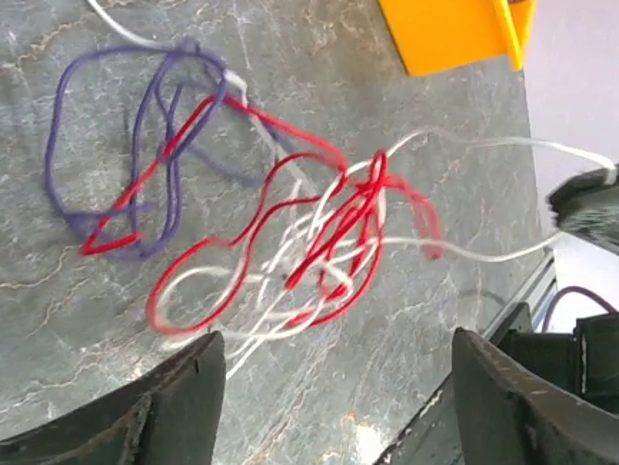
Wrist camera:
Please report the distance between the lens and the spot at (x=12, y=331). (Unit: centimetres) I'd estimate 16.1 cm.
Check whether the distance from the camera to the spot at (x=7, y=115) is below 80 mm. No
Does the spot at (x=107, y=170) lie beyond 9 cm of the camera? Yes
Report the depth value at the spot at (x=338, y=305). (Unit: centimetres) Looks like 30.2 cm.
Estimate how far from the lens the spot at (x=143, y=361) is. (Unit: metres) Close to 0.196 m.
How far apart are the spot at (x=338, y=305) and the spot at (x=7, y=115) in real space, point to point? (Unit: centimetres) approx 18.4 cm
